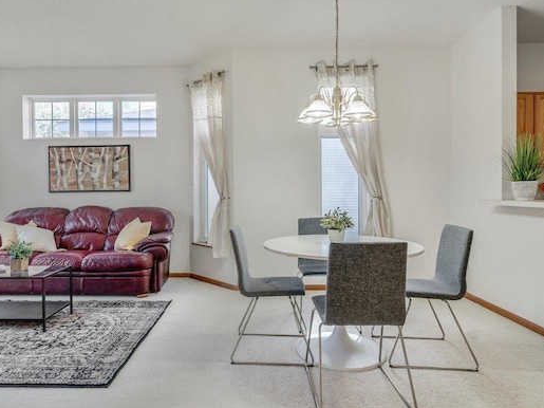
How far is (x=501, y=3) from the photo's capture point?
3.33 m

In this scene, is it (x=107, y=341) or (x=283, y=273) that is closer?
(x=107, y=341)

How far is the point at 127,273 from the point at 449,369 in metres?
2.95

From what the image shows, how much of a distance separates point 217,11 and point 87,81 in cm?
243

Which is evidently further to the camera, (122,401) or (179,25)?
(179,25)

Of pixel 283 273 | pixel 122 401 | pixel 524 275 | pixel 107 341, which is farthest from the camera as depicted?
pixel 283 273

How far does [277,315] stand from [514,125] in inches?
107

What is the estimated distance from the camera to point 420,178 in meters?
4.19

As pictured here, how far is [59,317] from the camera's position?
3.04m

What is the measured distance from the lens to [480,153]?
3.70 metres

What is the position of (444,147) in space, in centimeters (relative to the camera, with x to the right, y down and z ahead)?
(190, -63, 419)

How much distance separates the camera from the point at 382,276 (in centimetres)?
190

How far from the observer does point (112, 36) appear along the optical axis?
371 cm

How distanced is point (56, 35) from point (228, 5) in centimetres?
191

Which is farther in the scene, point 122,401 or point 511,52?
point 511,52

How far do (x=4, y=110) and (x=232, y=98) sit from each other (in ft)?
10.4

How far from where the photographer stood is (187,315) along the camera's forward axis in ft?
10.6

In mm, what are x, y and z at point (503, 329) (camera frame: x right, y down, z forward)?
(1833, 998, 3037)

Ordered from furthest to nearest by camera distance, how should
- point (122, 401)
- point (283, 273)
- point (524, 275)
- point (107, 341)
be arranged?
point (283, 273), point (524, 275), point (107, 341), point (122, 401)

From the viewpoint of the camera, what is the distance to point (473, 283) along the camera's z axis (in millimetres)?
3852

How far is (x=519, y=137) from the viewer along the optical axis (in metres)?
3.33

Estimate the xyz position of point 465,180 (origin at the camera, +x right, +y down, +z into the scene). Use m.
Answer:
(2.00, -0.25, 3.95)

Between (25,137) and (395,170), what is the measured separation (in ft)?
15.6
